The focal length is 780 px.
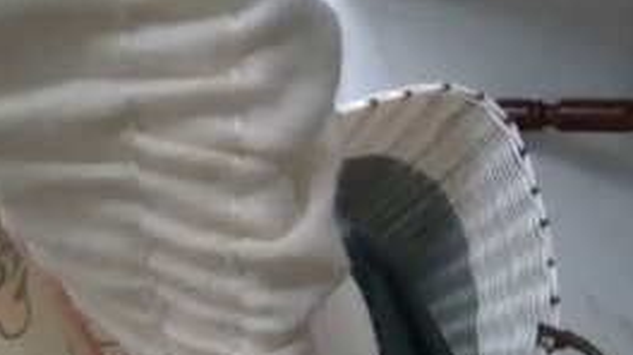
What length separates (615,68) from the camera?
54.06 inches

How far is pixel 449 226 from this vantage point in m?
0.913

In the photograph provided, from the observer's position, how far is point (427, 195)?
3.014ft

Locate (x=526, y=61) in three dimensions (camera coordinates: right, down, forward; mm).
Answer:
(339, -185, 1333)

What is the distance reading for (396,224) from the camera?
0.964 m

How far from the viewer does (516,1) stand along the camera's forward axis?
4.485ft

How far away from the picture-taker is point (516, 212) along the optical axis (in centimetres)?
80.6

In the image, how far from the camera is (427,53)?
1291 millimetres

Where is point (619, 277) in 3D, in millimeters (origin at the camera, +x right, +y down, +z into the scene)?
(487, 163, 1287)

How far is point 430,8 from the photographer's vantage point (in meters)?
1.319

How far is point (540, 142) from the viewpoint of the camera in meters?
1.314

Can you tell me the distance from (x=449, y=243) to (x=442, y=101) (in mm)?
195

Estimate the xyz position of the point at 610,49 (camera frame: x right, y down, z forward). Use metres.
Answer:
(0.490, -0.210, 1.383)
